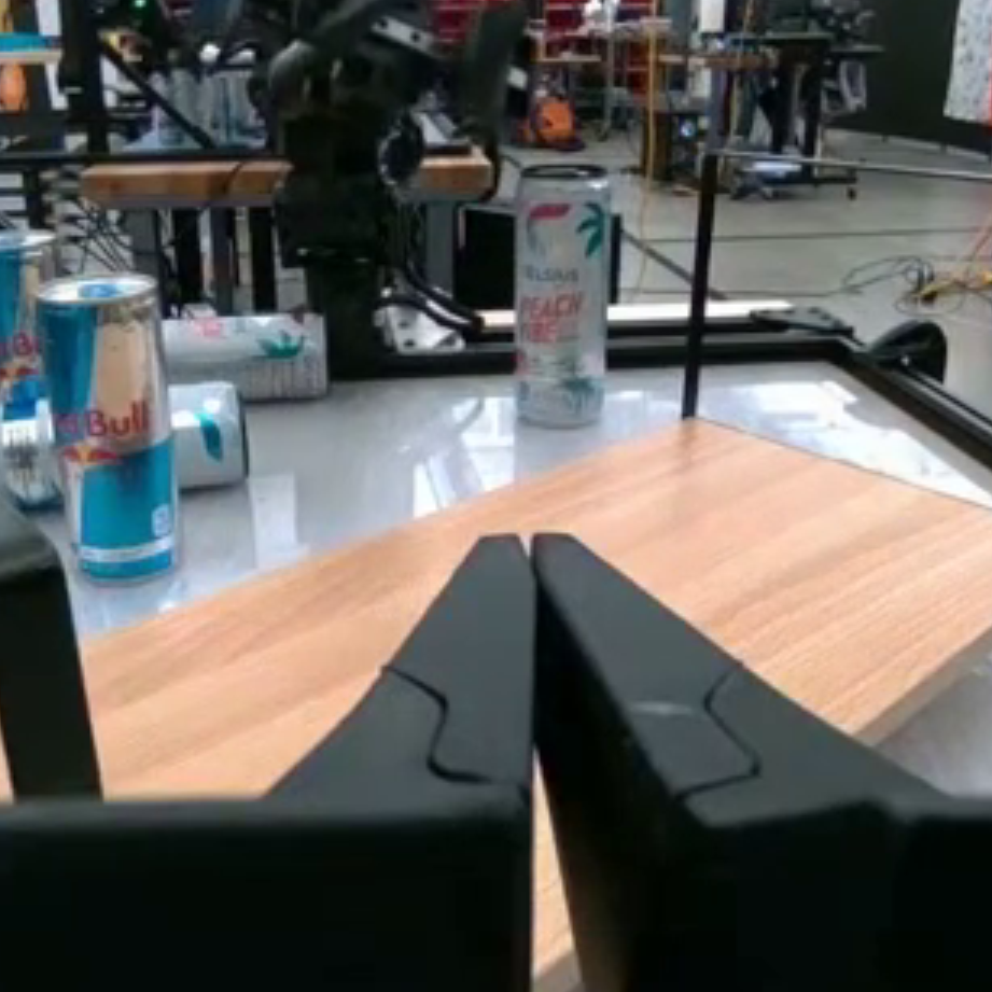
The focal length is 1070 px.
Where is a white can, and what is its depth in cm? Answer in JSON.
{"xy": [208, 421], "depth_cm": 56.3}
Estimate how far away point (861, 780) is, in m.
0.063
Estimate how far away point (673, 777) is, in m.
0.065
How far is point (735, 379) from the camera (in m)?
0.739
